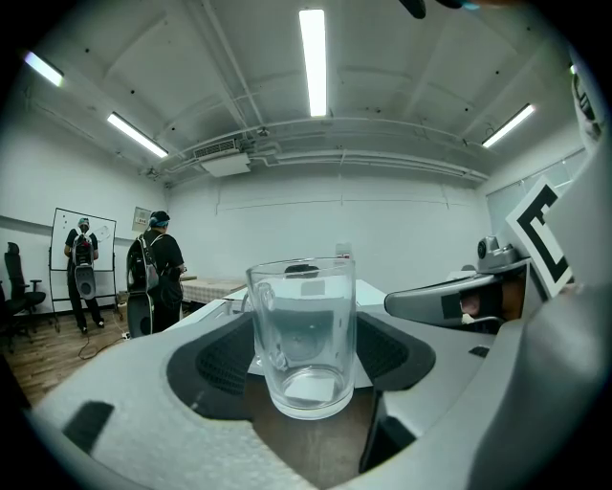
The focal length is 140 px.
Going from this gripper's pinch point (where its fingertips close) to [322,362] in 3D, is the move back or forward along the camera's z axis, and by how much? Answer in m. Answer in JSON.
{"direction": "back", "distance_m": 0.041}

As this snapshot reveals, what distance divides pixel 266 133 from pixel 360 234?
2.19 metres

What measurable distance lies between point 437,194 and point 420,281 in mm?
1888

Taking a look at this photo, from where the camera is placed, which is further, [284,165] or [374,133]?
[284,165]

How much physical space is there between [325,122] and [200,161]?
2410mm

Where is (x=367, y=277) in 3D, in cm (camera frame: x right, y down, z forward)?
(106.9, 58.8, 237.5)

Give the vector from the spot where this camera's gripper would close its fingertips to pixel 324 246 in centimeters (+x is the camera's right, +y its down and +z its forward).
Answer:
(30.8, -0.1, 237.9)

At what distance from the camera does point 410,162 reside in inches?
80.28

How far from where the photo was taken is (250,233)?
262.8 cm

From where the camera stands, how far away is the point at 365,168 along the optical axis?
8.377 ft

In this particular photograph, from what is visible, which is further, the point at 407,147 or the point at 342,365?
the point at 407,147

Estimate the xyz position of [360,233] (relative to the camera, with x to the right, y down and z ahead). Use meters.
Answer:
(0.945, -0.167, 2.452)

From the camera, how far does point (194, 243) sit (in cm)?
270.2

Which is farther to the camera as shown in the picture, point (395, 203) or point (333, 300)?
point (395, 203)

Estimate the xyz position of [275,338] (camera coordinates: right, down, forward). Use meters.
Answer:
(-0.016, 0.051, 0.069)

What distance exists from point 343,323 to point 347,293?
0.057 ft

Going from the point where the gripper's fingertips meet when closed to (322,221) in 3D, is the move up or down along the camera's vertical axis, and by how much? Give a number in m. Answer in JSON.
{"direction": "up", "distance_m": 0.444}

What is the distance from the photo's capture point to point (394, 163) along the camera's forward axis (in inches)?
84.20

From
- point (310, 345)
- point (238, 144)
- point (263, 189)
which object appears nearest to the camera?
point (310, 345)

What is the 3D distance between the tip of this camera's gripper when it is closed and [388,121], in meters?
2.50

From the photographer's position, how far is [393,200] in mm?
2448

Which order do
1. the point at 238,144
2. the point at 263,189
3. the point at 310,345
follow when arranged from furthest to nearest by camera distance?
1. the point at 263,189
2. the point at 238,144
3. the point at 310,345

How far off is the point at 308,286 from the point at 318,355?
43 mm

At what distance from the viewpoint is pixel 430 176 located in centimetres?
241.3

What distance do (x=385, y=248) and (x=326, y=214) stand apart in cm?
122.6

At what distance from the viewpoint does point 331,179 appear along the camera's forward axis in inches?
102.21

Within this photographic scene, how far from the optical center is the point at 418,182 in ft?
7.97
